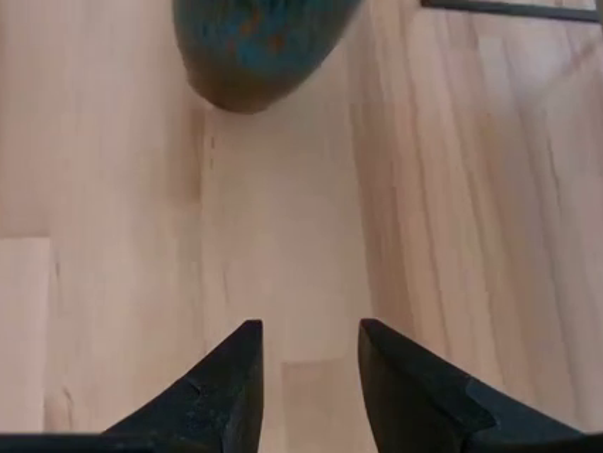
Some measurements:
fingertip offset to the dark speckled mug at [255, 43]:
0.8 in left; 3.0 in up; 6.2 in forward
